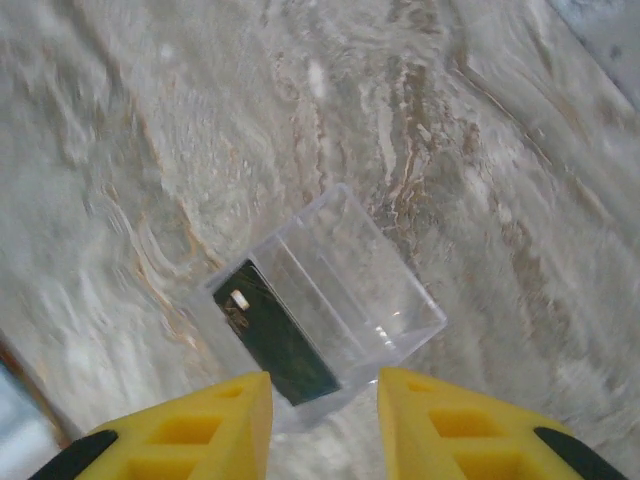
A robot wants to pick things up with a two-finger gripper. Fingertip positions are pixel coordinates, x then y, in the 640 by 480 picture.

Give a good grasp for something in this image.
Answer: [[233, 362], [302, 309]]

